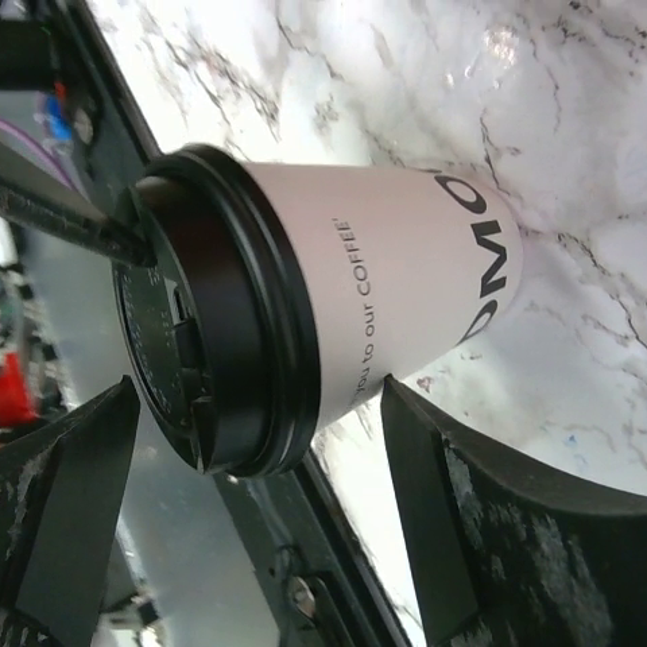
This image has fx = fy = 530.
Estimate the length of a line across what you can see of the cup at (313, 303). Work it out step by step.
Physical size ≈ 7.9 cm
Edge pixels: (298, 459), (328, 166)
Apparent size = √((328 − 298)² + (459 − 166)²) = 295 px
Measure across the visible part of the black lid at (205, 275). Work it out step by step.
Physical size ≈ 8.2 cm
Edge pixels: (174, 154), (258, 474)
Apparent size = √((258 − 174)² + (474 − 154)²) = 331 px
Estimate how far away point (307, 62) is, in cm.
24.4
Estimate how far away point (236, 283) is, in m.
0.112
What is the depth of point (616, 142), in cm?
15.2
